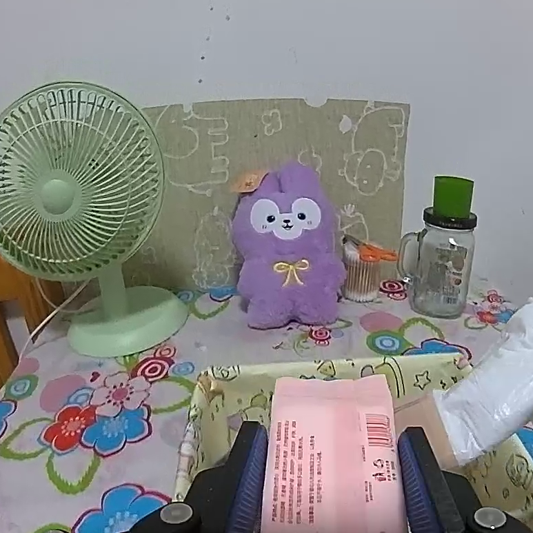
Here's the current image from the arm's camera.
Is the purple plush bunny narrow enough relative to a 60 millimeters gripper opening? no
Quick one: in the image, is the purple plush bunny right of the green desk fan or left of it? right
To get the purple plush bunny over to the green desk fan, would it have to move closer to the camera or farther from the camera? closer
